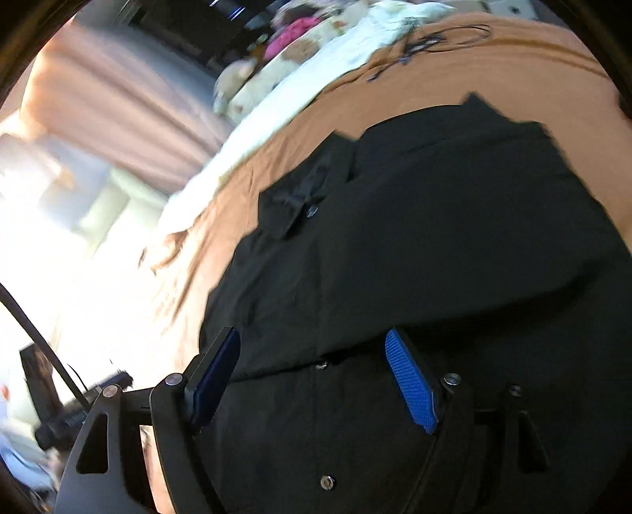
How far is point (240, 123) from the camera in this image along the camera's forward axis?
1113 mm

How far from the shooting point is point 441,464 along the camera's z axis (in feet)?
0.14

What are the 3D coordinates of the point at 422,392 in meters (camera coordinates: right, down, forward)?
(0.038, 0.042, 0.075)

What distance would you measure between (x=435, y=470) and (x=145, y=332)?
0.80 metres

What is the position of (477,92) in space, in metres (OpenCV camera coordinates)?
(0.224, -0.247, 0.216)

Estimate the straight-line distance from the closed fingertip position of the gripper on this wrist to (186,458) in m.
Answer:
0.09

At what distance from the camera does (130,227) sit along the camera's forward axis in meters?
1.10

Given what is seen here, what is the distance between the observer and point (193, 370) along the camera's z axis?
0.08 metres

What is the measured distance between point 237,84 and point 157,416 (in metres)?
1.46

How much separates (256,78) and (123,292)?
1250mm

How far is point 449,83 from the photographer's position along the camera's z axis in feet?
0.86

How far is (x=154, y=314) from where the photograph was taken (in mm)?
646

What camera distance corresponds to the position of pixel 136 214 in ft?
3.83

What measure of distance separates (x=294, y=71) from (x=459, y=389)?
4.463ft

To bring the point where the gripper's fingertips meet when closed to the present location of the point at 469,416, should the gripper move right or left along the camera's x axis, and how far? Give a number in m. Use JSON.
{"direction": "right", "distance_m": 0.046}

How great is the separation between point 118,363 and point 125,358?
0.06 meters

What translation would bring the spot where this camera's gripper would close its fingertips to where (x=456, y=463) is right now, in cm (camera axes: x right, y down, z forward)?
(3.5, 1.1, -8.8)

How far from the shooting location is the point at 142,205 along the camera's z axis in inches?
48.35

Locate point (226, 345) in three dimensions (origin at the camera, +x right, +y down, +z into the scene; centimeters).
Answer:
(-3.7, 3.0, 9.8)

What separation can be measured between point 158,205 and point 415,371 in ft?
5.45

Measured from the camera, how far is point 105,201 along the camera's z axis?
1.04 meters
